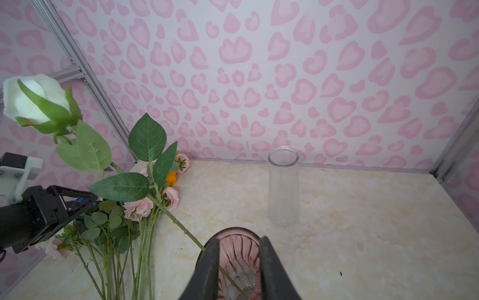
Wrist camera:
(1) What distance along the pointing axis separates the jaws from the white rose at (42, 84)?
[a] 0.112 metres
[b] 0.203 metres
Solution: a
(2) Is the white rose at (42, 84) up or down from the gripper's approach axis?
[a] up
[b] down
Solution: a
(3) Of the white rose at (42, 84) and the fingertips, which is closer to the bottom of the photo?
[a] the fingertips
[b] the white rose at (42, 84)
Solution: a
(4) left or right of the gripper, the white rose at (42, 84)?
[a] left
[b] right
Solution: a
